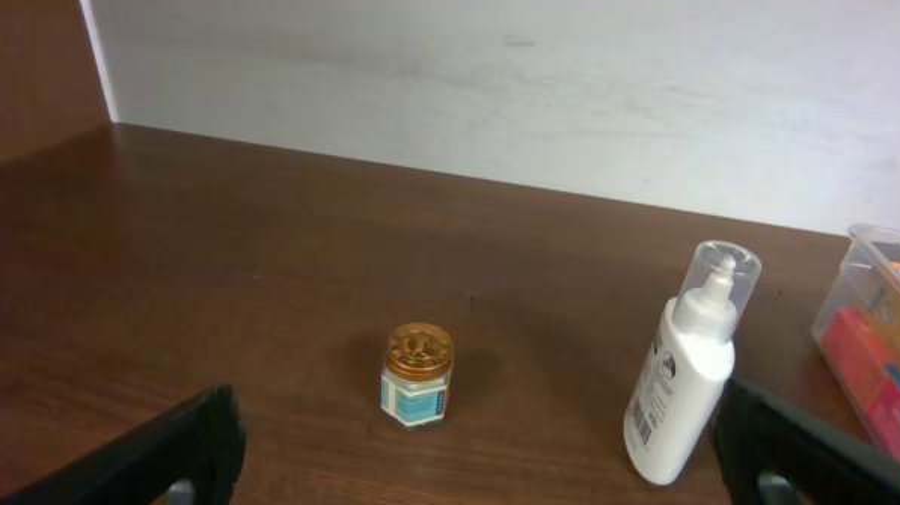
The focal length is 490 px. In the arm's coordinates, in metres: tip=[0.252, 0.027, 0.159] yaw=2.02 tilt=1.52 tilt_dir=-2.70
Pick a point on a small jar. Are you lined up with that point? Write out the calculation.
Small jar: at (419, 353)
Spot straight below the gripper: below the image
Offset right in the image ≈ -0.020 m
Offset up in the image ≈ 0.143 m
Image right, in the arm's axes = (cos(yaw), sin(yaw)) = (cos(2.02), sin(2.02)) = (-0.434, 0.901)
Image up, in the arm's axes = (-sin(yaw), cos(yaw)) = (-0.901, -0.434)
Move = offset right · image right + offset up · image up = -0.020 · (-0.434, 0.901) + 0.143 · (-0.901, -0.434) = (-0.120, -0.080) m
Goal = tip + move = (0.252, 0.027) + (-0.120, -0.080) = (0.132, -0.053) m
Distance to move = √((-0.120)² + (-0.080)²) = 0.144 m
Lined up (within 0.02 m)? 0.144 ≥ 0.02, so no
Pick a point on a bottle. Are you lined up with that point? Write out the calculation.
Bottle: at (688, 367)
Spot straight below the gripper: below the image
Offset right in the image ≈ 0.109 m
Offset up in the image ≈ 0.105 m
Image right, in the arm's axes = (cos(yaw), sin(yaw)) = (cos(2.02), sin(2.02)) = (-0.434, 0.901)
Image up, in the arm's axes = (-sin(yaw), cos(yaw)) = (-0.901, -0.434)
Move = offset right · image right + offset up · image up = 0.109 · (-0.434, 0.901) + 0.105 · (-0.901, -0.434) = (-0.142, 0.053) m
Goal = tip + move = (0.252, 0.027) + (-0.142, 0.053) = (0.110, 0.080) m
Distance to move = √((-0.142)² + 0.053²) = 0.152 m
Lined up (within 0.02 m)? 0.152 ≥ 0.02, so no
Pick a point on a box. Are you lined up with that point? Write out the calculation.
Box: at (890, 326)
Spot straight below the gripper: below the image
Offset right in the image ≈ 0.296 m
Offset up in the image ≈ 0.193 m
Image right, in the arm's axes = (cos(yaw), sin(yaw)) = (cos(2.02), sin(2.02)) = (-0.434, 0.901)
Image up, in the arm's axes = (-sin(yaw), cos(yaw)) = (-0.901, -0.434)
Move = offset right · image right + offset up · image up = 0.296 · (-0.434, 0.901) + 0.193 · (-0.901, -0.434) = (-0.302, 0.183) m
Goal = tip + move = (0.252, 0.027) + (-0.302, 0.183) = (-0.050, 0.210) m
Distance to move = √((-0.302)² + 0.183²) = 0.353 m
Lined up (within 0.02 m)? 0.353 ≥ 0.02, so no
